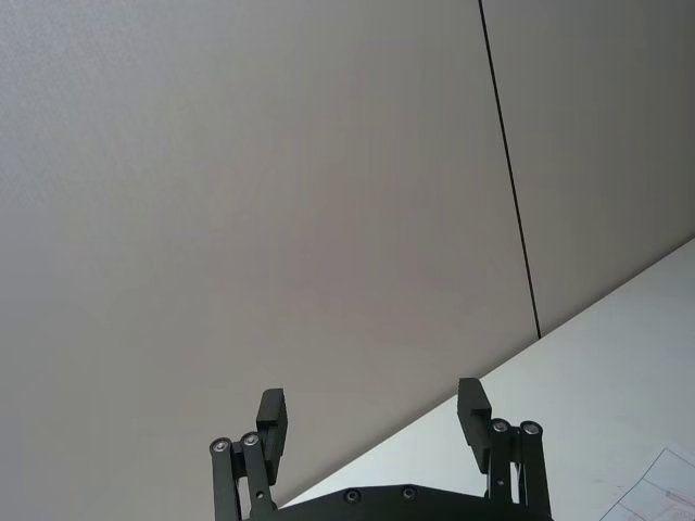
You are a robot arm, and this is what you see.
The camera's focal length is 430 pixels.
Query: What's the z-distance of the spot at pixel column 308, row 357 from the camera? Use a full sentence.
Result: From the look of it, the spot at pixel column 308, row 357 is 41.0 cm from the camera.
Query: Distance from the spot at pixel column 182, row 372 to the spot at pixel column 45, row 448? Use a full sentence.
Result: The spot at pixel column 45, row 448 and the spot at pixel column 182, row 372 are 11.2 cm apart.
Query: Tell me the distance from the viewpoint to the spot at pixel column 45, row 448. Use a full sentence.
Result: In camera coordinates, the spot at pixel column 45, row 448 has a depth of 32.7 cm.
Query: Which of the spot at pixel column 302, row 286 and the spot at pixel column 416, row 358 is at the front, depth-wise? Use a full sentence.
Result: In the comparison between the spot at pixel column 302, row 286 and the spot at pixel column 416, row 358, the closer to the camera is the spot at pixel column 302, row 286.
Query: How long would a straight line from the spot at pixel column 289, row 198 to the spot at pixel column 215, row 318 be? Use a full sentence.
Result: The straight-line distance between the spot at pixel column 289, row 198 and the spot at pixel column 215, row 318 is 12.2 cm.
